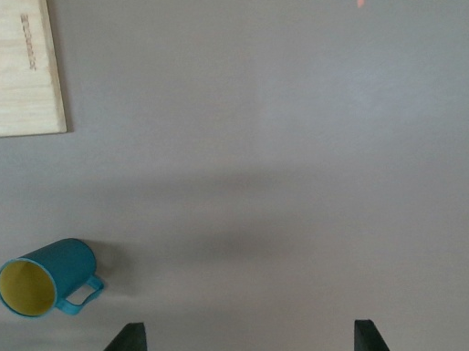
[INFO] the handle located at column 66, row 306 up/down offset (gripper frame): down by 120 mm
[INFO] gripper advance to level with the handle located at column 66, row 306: 297 mm
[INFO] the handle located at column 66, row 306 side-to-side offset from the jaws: left by 266 mm
